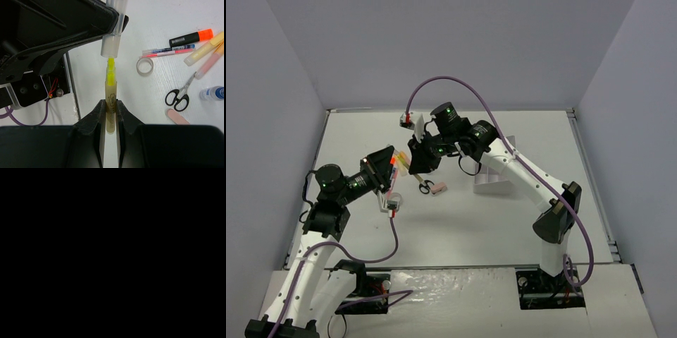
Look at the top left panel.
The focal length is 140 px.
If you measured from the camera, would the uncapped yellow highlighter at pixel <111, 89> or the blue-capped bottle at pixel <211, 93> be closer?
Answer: uncapped yellow highlighter
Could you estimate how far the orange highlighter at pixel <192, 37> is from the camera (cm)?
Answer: 36.8
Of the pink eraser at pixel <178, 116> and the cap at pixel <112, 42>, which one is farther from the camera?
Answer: pink eraser
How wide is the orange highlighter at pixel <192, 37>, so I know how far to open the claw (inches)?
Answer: 1.0
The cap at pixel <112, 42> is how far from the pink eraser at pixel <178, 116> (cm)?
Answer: 31.9
